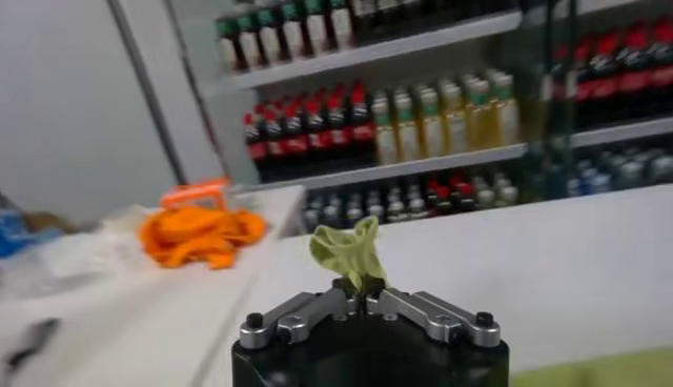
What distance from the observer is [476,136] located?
42.00 inches

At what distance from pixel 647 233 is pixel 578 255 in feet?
0.330

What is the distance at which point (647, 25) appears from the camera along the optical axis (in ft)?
3.250

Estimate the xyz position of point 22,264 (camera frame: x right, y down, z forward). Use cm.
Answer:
(-61.2, 12.7, 67.0)

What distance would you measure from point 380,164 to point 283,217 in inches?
18.06

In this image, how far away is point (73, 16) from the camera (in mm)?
1569

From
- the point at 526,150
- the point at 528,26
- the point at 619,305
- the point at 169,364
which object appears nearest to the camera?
the point at 619,305

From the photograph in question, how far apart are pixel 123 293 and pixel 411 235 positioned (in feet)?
1.725

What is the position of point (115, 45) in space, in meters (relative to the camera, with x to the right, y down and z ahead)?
(-1.046, -0.723, 1.621)

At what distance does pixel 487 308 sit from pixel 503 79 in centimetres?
82.7

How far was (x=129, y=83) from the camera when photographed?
1693mm

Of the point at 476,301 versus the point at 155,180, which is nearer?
the point at 476,301

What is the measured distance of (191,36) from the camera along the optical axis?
42.55 inches

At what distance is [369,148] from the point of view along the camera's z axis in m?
1.126

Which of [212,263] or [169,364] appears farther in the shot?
[212,263]

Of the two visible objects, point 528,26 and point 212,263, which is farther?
point 528,26

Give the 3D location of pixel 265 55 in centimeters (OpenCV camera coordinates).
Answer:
(-22.2, -44.8, 107.8)

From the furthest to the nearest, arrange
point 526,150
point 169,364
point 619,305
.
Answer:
point 526,150
point 169,364
point 619,305

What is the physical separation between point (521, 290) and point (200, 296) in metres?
0.470

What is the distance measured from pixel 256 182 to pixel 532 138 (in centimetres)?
88.4

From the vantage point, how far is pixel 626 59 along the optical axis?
0.938 meters

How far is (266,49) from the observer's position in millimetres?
1058

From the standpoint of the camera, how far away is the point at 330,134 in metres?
1.110
